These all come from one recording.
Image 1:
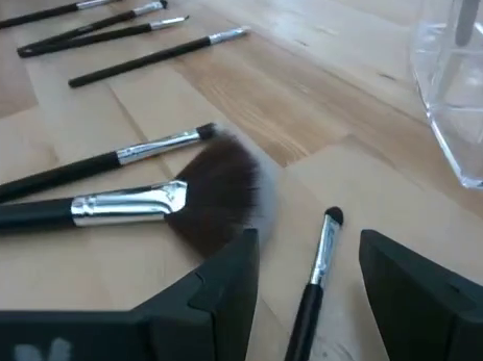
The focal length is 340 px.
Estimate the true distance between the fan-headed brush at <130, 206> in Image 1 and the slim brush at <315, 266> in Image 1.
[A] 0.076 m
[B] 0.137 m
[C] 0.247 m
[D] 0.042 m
A
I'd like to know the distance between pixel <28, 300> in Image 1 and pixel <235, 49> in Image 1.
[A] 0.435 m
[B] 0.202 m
B
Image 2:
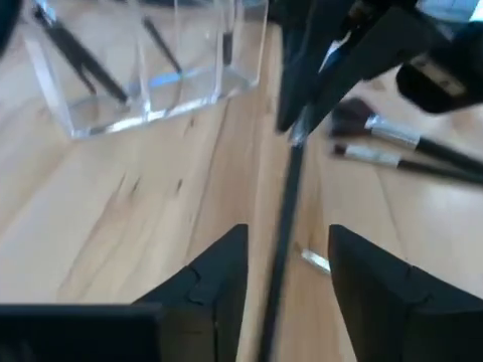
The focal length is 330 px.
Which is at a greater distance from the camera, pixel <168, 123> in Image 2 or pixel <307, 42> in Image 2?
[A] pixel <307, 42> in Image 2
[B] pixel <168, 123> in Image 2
B
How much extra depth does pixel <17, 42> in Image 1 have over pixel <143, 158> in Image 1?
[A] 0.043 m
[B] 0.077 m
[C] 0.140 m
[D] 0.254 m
C
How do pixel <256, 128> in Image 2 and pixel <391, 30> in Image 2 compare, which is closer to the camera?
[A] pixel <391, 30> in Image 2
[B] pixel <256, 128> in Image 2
A
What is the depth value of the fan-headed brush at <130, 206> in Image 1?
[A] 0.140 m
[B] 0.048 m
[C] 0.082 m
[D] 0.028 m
A
